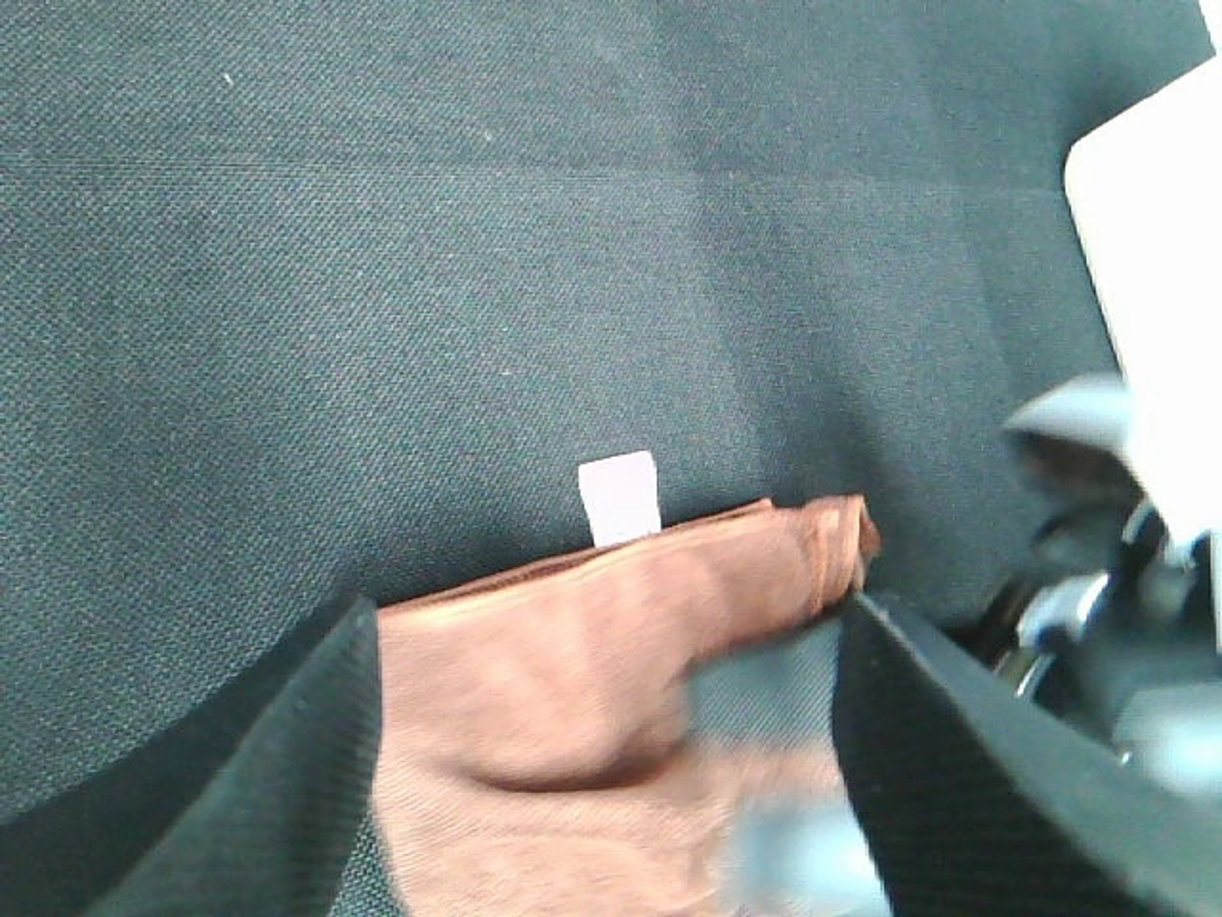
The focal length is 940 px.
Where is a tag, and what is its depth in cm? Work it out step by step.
Location: (617, 486)
Endpoints: (612, 456), (633, 540)
Size in the image = sqrt((633 - 612)^2 + (540 - 456)^2) = 87 px
Physical size ≈ 2.8 cm
Distance = focal length * physical size / size in the image = 940 * 2.8 / 87 = 30.3 cm
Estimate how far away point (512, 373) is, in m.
0.302
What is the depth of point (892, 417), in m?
0.387
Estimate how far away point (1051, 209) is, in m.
0.477
